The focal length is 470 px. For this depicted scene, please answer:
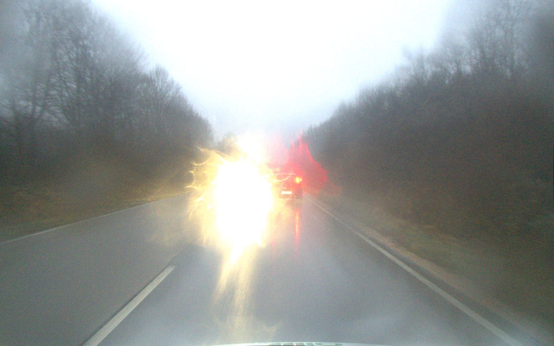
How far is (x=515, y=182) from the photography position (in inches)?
604

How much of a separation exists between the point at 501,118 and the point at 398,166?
522 inches

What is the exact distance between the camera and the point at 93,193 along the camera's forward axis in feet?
77.4

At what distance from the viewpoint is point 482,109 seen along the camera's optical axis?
68.6ft

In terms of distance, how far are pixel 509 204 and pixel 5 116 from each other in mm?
18932

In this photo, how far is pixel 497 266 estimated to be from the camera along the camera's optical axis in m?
7.66

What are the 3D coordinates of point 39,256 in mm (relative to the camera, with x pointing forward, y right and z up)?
(8330, -4325, -1472)

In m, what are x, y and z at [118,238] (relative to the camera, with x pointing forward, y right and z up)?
(10.45, -3.66, -1.46)

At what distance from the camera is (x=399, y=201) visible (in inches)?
1087

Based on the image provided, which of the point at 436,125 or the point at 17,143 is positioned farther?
the point at 436,125

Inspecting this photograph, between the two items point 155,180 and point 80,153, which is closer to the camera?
point 80,153

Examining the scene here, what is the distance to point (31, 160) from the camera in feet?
66.2

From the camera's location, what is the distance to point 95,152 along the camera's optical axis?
2695 cm

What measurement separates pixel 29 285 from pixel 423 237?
317 inches

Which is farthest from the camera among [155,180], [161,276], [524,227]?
[155,180]

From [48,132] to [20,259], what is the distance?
15.1m

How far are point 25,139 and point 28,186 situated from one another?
1772 mm

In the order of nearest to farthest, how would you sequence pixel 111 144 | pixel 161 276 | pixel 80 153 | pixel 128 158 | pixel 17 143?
pixel 161 276
pixel 17 143
pixel 80 153
pixel 111 144
pixel 128 158

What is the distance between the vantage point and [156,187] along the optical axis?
36467 mm

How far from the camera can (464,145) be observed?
1913 centimetres

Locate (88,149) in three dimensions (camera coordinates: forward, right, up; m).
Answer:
(26.00, -10.79, 1.11)

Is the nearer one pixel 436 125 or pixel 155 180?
pixel 436 125

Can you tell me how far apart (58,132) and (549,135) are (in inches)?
905
